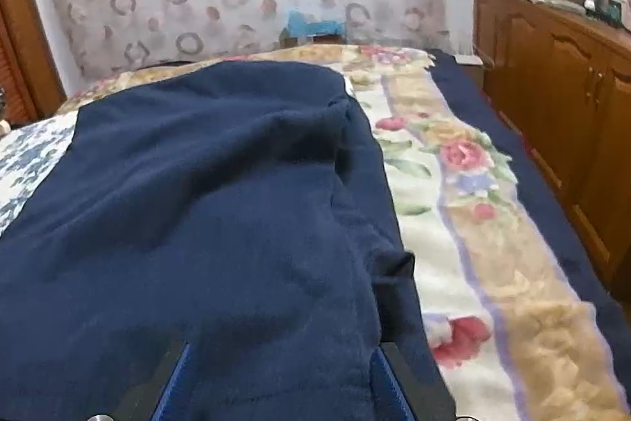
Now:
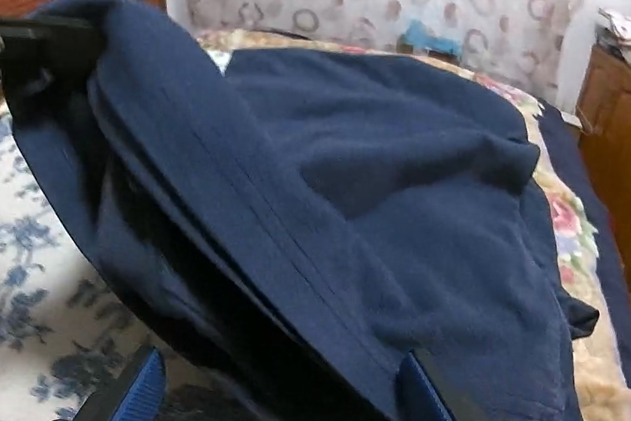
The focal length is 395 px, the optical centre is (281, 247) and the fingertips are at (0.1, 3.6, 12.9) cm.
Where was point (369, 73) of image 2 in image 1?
[195, 89]
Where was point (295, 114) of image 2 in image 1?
[124, 154]
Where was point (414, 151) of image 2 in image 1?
[205, 156]
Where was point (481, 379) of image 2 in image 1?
[261, 368]
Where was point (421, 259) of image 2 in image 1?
[213, 261]
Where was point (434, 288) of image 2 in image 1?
[223, 286]
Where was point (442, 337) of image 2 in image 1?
[217, 336]
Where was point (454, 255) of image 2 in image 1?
[243, 246]
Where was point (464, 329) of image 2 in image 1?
[245, 322]
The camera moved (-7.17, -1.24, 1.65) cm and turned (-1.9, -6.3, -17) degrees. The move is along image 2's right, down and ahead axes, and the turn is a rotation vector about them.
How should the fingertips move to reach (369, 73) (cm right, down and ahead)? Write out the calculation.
In image 1: (195, 89)
Lens distortion: too large to triangulate
Estimated depth ~ 29.7 cm
Right of the camera ~ 7.3 cm
Down from the camera ~ -14.3 cm
Offset = (right, down, depth) - fingertips = (7.3, -14.3, 29.7) - (0.1, 3.6, 12.9) = (7.2, -17.9, 16.8) cm
If I closed now, would that point be between the fingertips? no
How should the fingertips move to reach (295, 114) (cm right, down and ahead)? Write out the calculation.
In image 1: (124, 154)
Lens distortion: too large to triangulate
Estimated depth ~ 27.5 cm
Right of the camera ~ 1.0 cm
Down from the camera ~ -9.7 cm
Offset = (right, down, depth) - fingertips = (1.0, -9.7, 27.5) - (0.1, 3.6, 12.9) = (0.9, -13.3, 14.6) cm
If I closed now, would that point be between the fingertips? no
